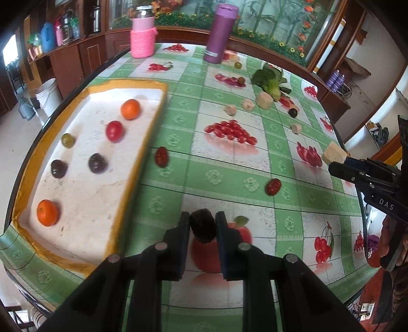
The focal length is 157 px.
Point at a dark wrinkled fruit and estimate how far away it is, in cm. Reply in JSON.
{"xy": [203, 225], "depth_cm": 10.9}
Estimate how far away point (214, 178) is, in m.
0.215
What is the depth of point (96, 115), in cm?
22.6
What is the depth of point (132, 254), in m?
0.148
